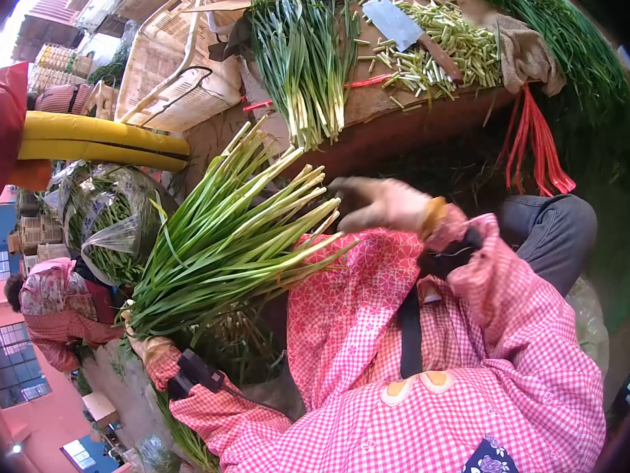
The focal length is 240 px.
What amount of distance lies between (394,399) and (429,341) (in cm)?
11.9

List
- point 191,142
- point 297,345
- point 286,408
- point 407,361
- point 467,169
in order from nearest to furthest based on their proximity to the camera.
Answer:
point 407,361 < point 297,345 < point 286,408 < point 467,169 < point 191,142

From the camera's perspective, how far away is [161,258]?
0.30m

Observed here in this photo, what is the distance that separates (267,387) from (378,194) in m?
0.38

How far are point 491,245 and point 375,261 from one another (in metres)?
0.18

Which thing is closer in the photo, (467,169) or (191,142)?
(467,169)

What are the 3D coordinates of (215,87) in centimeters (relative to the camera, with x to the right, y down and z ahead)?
(-33.2, -50.9, 66.1)

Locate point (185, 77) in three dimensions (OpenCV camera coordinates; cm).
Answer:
(-38.4, -48.1, 53.7)

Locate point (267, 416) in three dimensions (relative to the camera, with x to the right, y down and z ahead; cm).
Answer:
(-6.9, 27.4, 28.8)

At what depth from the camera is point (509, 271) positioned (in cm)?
20.6

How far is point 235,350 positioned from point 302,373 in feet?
0.55

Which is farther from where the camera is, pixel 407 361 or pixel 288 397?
pixel 288 397

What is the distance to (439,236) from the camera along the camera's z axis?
248 mm

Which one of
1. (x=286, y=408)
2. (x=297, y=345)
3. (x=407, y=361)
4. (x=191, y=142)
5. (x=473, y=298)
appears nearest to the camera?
(x=473, y=298)

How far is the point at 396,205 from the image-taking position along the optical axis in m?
0.26

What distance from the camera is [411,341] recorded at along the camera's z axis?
0.922 feet

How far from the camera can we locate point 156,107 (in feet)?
2.06

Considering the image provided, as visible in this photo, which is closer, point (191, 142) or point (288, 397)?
point (288, 397)

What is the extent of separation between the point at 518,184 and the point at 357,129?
0.40 metres

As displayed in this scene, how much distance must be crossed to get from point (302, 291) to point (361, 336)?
0.11m

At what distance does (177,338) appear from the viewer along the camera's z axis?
346 mm

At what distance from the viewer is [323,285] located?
0.35m

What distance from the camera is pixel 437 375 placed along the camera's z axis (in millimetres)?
194
